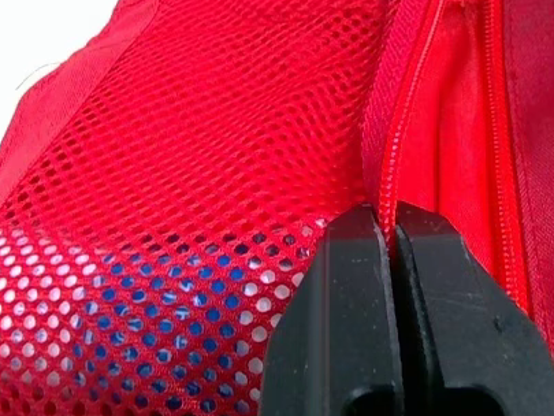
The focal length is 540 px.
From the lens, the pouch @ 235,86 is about 13.7 centimeters away.
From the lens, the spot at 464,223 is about 10.6 centimeters away.
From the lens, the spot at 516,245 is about 11.0 centimeters away.
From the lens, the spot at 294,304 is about 6.8 centimeters away.
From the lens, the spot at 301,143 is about 11.8 centimeters away.
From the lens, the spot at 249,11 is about 15.0 centimeters away.
